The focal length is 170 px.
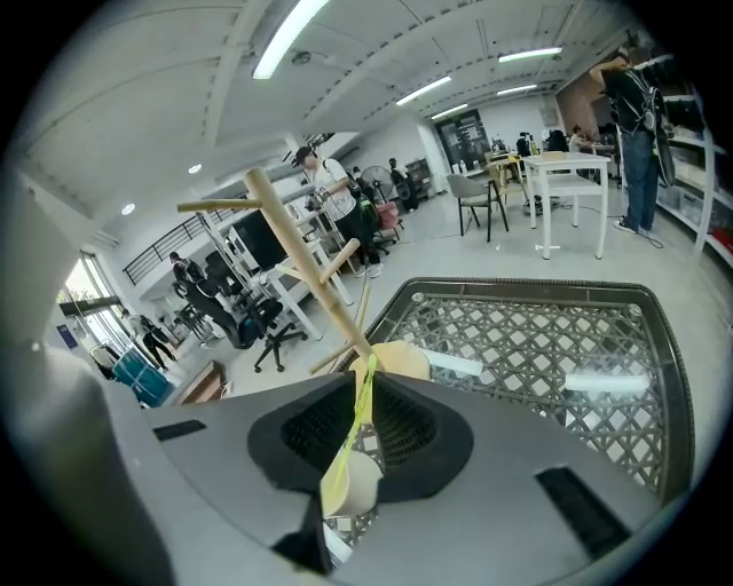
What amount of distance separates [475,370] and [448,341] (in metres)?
0.08

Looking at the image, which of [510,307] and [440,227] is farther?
[440,227]

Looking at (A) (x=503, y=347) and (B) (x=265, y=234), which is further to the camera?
(B) (x=265, y=234)

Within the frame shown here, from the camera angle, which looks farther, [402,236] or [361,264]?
[402,236]

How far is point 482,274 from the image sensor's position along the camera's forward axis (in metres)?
1.29

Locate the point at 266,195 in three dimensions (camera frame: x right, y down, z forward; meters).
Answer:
(-0.087, -0.081, 0.125)

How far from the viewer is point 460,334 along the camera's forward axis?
30.2 centimetres

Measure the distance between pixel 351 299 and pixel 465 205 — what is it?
1.68 metres

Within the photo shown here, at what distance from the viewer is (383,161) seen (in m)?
4.38

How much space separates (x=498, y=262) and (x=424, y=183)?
416.7 cm

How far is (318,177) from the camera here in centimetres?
160.1

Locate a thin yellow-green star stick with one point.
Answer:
(353,437)

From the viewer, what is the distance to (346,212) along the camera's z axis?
177.9 cm

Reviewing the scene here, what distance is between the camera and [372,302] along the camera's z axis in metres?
1.67

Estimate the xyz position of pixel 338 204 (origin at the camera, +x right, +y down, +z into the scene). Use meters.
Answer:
(-0.309, -0.907, 1.717)

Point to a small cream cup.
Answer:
(356, 490)

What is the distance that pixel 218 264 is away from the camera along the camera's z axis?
7.898ft

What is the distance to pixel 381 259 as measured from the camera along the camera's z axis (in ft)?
7.99

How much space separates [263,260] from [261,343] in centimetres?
125.5
